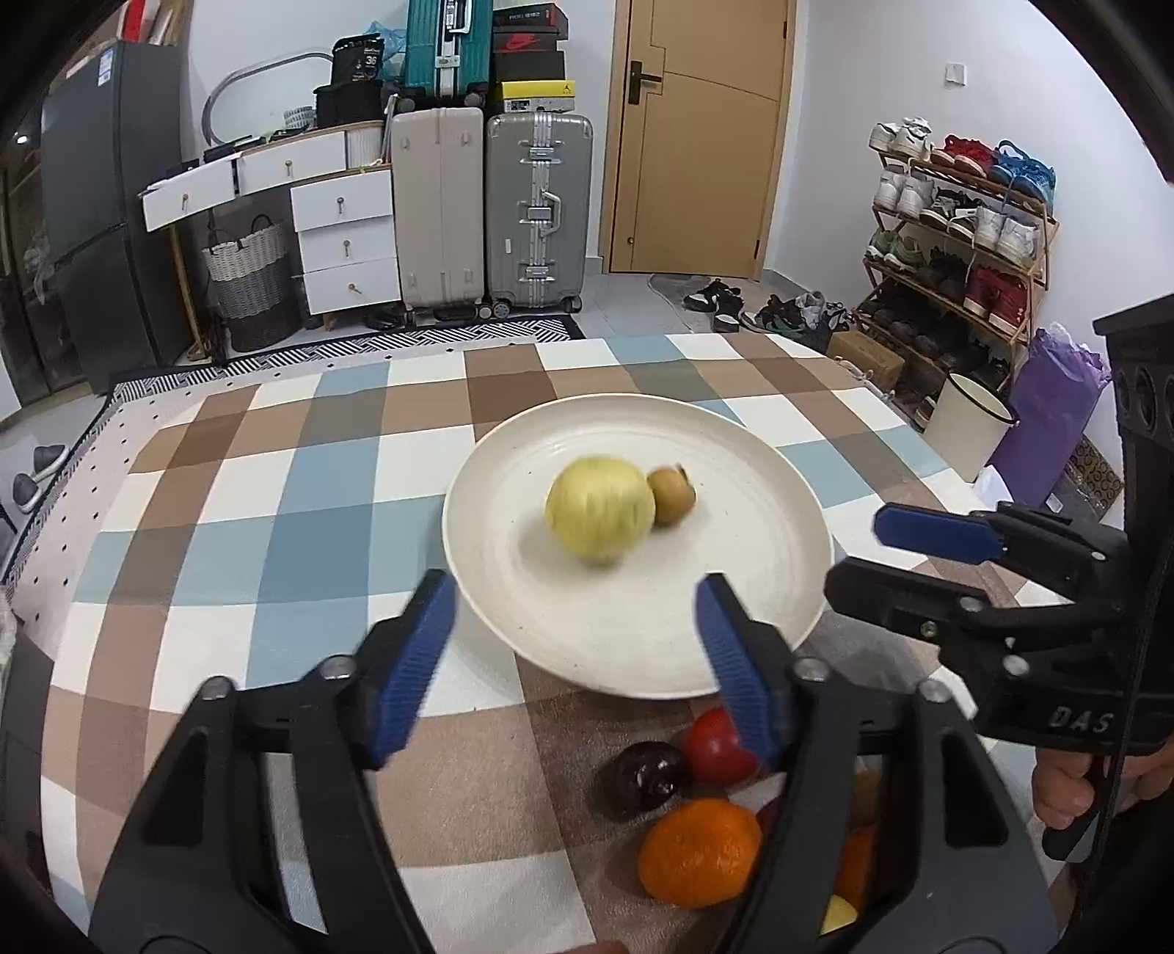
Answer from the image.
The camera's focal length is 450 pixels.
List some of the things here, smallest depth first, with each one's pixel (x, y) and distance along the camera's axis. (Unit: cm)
1. red tomato: [715, 754], 12.7 cm
2. white round plate: [627, 628], 19.1 cm
3. small brown fruit: [674, 496], 22.8 cm
4. silver suitcase: [436, 155], 110.8 cm
5. woven basket: [251, 275], 115.0 cm
6. silver suitcase: [538, 177], 121.8 cm

